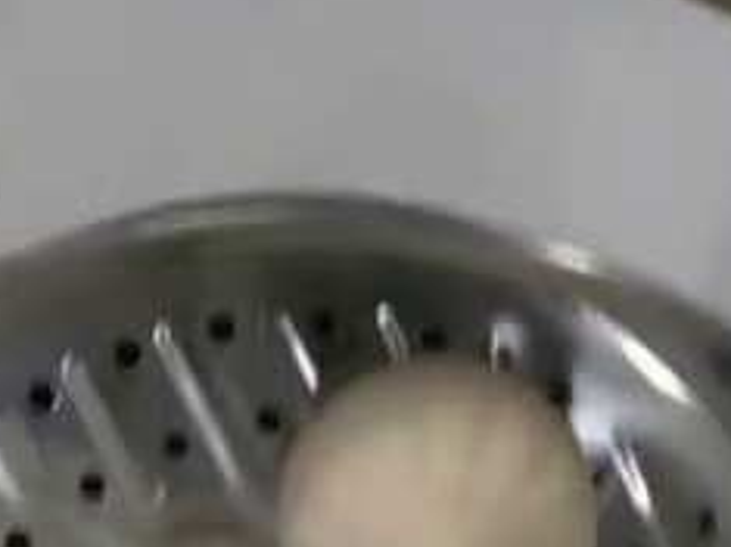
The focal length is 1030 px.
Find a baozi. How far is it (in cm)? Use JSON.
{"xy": [430, 514], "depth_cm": 21.7}
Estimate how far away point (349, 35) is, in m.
0.381
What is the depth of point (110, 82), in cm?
37.3
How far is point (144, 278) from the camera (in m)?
0.241
